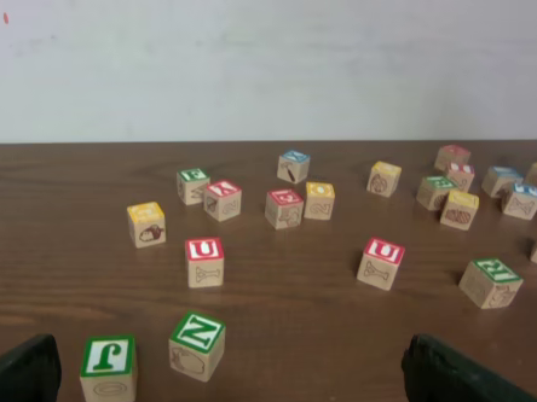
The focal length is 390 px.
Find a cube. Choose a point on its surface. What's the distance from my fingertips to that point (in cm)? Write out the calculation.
Where the fingertips would meet: at (224, 356), depth ≈ 9.5 cm
Cube: at (490, 283), depth ≈ 31.8 cm
Forward = object depth - fingertip depth = 31.8 - 9.5 = 22.3 cm
Right of the fingertips ≈ 21.4 cm
Down from the fingertips ≈ 2.0 cm
Distance = sqrt(forward^2 + right^2 + down^2) = sqrt(22.3^2 + 21.4^2 + 2.0^2) = 31.0 cm
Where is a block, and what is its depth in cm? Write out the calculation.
Location: (197, 339)
Opposite edges: (187, 374), (206, 316)
Apparent span = sqrt((206 - 187)^2 + (374 - 316)^2) = 61 px
Actual span ≈ 4.1 cm
Distance from the camera = focal length * actual span / apparent span = 390 * 4.1 / 61 = 26.2 cm
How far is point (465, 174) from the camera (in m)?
0.486
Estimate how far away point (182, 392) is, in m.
0.257
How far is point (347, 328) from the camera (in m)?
0.308
